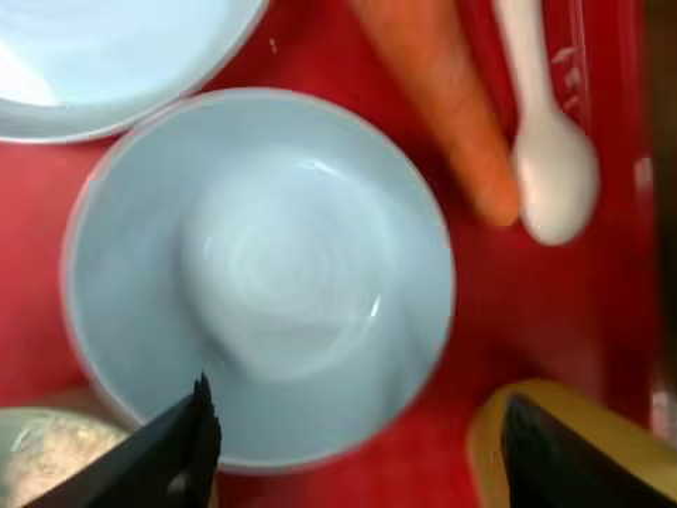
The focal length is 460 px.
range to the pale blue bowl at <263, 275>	187mm
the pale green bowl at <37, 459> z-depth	194mm
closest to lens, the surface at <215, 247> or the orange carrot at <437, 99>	the orange carrot at <437, 99>
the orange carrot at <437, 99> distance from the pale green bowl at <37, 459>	215mm
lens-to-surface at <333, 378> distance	180mm
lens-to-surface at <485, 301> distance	191mm
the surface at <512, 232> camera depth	186mm
